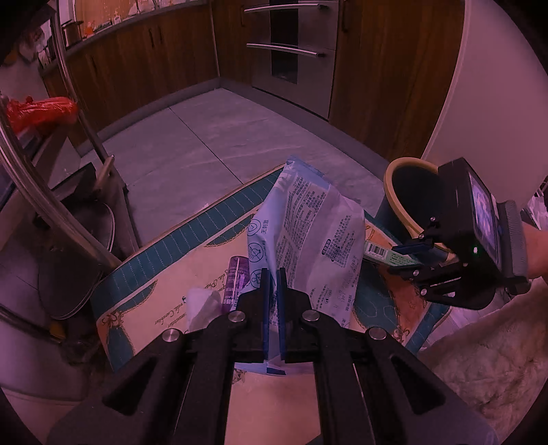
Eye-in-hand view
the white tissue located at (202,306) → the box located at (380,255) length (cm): 22.7
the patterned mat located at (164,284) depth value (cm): 29.0
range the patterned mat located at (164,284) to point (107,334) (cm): 14.8
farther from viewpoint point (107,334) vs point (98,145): point (98,145)
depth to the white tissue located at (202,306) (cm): 22.9
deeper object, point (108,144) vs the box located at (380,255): point (108,144)
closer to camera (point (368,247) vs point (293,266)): point (293,266)
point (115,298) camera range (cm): 26.6
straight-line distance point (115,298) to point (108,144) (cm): 131.1
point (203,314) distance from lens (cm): 22.6
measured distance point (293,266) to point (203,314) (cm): 14.3
